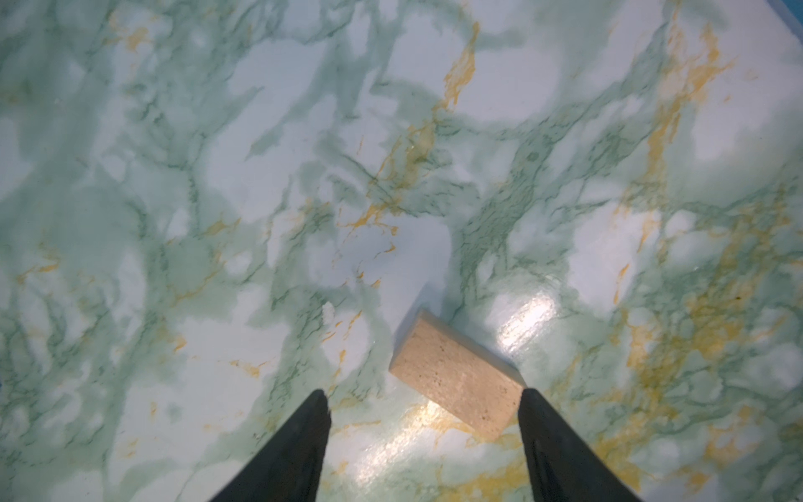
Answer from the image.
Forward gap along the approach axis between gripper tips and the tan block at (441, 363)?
3.0 cm.
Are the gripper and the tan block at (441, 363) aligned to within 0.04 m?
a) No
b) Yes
b) Yes
